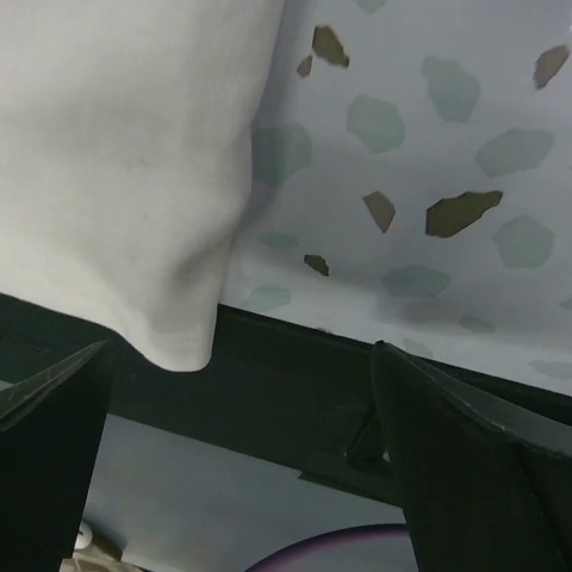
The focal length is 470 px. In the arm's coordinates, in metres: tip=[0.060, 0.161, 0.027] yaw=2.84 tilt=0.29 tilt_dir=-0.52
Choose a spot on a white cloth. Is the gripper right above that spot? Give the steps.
White cloth: pixel (51, 148)
Where the gripper would land: (261, 294)
Gap right in the image ~ -0.066 m
Gap up in the image ~ 0.048 m
Image right, in the arm's axes = (cos(yaw), sin(yaw)) = (cos(2.84), sin(2.84)) = (-0.955, 0.297)
Image up, in the arm's axes = (-sin(yaw), cos(yaw)) = (-0.297, -0.955)
Move = gap right * image right + gap up * image up = -0.066 * (-0.955, 0.297) + 0.048 * (-0.297, -0.955) = (0.049, -0.065) m
New position = tip + move = (0.060, 0.161) + (0.049, -0.065) = (0.109, 0.096) m
Distance to move = sqrt(0.049**2 + (-0.065)**2) = 0.081 m
Lined up (within 0.02 m)? 0.081 >= 0.02, so no
